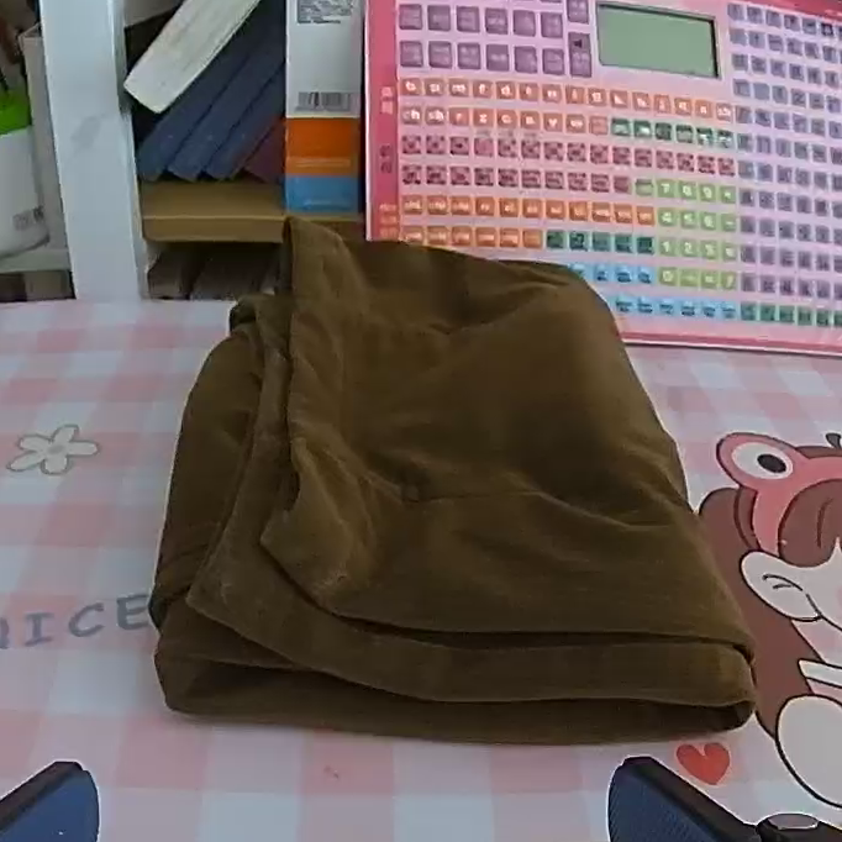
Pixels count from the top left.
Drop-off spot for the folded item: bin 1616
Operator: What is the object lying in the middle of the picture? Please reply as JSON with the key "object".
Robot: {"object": "folded piece of cloth"}
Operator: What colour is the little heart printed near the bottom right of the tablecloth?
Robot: Red
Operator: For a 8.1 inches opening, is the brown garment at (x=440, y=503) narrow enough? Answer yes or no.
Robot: Yes
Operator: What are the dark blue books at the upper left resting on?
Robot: The dark blue books are resting on a wooden shelf.
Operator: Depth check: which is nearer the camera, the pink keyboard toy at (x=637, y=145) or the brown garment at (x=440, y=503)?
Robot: The brown garment
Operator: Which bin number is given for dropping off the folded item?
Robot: Bin 1616
